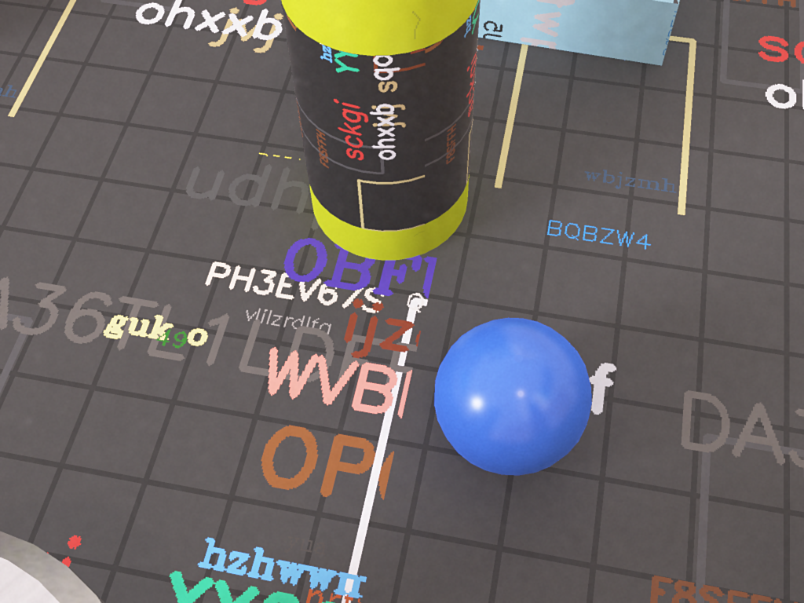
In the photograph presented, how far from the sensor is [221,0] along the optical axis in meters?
0.364

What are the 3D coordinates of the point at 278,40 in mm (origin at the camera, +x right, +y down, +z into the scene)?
(-43, -92, 352)

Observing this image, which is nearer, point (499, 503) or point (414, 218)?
point (499, 503)

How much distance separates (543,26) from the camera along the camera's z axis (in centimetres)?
33.9

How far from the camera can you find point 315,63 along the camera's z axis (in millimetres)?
241

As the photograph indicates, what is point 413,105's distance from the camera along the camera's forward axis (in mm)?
247

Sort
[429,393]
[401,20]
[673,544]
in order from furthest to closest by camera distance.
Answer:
[429,393]
[673,544]
[401,20]

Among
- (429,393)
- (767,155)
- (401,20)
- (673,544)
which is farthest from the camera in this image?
(767,155)

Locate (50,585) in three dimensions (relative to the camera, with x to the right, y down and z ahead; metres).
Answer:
(-0.050, 0.040, 0.142)

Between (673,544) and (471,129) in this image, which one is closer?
(673,544)

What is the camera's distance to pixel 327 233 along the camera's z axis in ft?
1.004

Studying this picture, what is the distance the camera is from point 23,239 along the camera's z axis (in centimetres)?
30.9

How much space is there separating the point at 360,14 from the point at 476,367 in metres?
0.086

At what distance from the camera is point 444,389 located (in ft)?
0.810

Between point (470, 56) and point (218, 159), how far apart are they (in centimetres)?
10.8

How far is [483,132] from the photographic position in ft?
1.078

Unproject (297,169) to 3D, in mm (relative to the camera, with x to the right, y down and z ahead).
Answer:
(-33, -42, 321)

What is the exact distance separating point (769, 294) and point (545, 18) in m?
0.118

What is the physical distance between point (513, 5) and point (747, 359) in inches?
5.52

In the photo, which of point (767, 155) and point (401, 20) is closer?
point (401, 20)

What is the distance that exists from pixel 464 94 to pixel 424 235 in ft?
0.168

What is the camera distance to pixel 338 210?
288 mm

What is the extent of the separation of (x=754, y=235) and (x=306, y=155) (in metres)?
0.138
